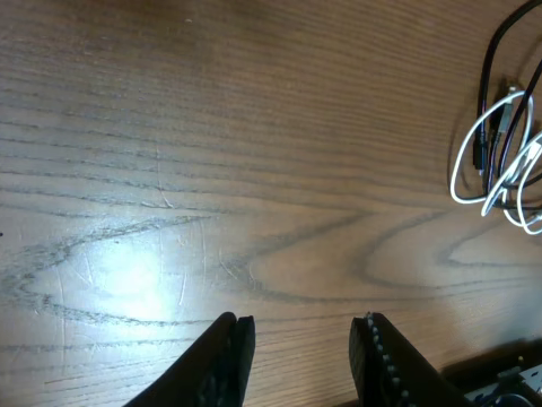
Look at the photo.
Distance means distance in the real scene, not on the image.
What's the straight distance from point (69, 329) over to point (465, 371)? Roughly 418 millimetres in a straight line.
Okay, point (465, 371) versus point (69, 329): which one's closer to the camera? Point (69, 329) is in front.
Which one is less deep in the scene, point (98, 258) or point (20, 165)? Point (20, 165) is in front.
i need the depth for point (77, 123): Point (77, 123) sits about 170 millimetres away.
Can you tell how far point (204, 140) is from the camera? Estimated at 195 millimetres.
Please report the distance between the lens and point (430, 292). Its depth is about 327 millimetres.
